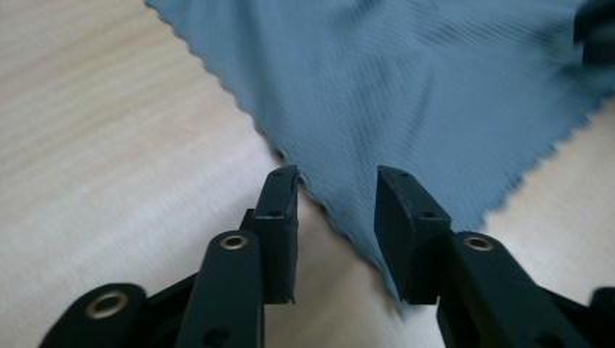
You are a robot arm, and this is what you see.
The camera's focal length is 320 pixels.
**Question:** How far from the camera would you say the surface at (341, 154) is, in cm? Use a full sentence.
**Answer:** The distance between the lens and the surface at (341, 154) is 13.0 cm.

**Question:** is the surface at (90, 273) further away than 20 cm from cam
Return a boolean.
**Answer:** False

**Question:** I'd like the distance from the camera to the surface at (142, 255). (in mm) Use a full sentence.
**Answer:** The distance between the lens and the surface at (142, 255) is 110 mm.

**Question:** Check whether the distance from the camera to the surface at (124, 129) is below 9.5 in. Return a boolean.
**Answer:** True

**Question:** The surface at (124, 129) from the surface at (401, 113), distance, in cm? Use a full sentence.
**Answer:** As the crow flies, the surface at (124, 129) to the surface at (401, 113) is 11.9 cm.

